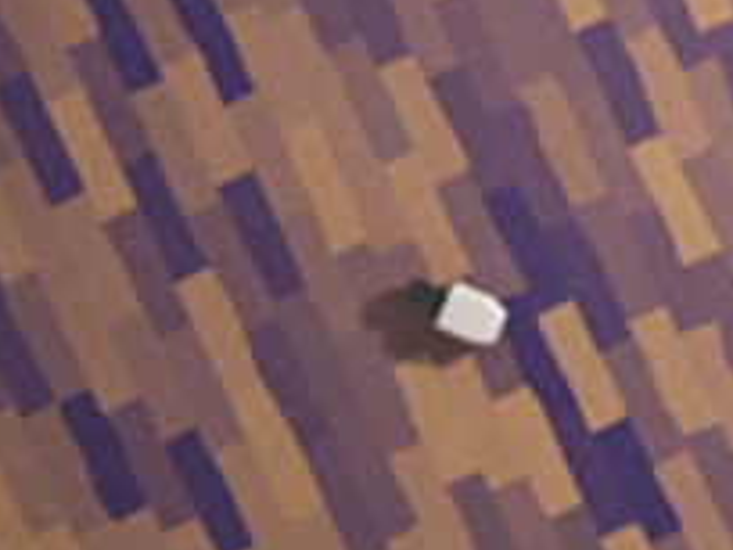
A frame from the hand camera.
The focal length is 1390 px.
How far is the plug at (458, 310) away from the spot at pixel (411, 494)? Reply in plain English. -> Straight-line distance, the plug at (458, 310) to the spot at pixel (411, 494): 0.062 m.
Find the depth of the plug at (458, 310). Tell me briefly. -> The depth at the plug at (458, 310) is 0.430 m.
For the log: distance between the spot at pixel (314, 217) and the spot at pixel (141, 418)? Answer in a sentence. -> The segment joining the spot at pixel (314, 217) and the spot at pixel (141, 418) has a length of 0.082 m.
